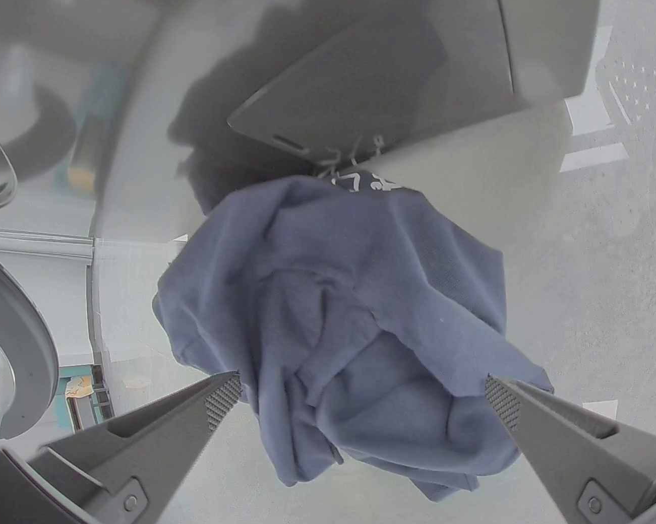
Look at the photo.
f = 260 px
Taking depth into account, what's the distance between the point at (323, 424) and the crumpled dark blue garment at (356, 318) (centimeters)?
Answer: 6.9 cm.
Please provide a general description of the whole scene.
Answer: A crumpled piece of cloth lies on a pale surface in the centre of the view, with the two jaws of a gripper extending towards it from the lower corners. Smooth grey surfaces with a panel occupy the upper part of the image, and a curved grey object is partly visible at the left edge. A small patch of dark material with white markings shows just beyond the cloth.
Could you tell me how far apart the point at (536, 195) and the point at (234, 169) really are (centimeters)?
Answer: 19.9 cm.
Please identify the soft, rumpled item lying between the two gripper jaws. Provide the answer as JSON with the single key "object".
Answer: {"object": "crumpled piece of fabric, apparently a garment"}
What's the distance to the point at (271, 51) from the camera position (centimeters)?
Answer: 7.8 cm.
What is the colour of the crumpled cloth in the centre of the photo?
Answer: The crumpled cloth is a muted greyish blue.
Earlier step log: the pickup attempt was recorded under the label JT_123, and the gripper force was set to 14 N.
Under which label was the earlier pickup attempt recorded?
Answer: The earlier pickup attempt was recorded under the label JT_123.
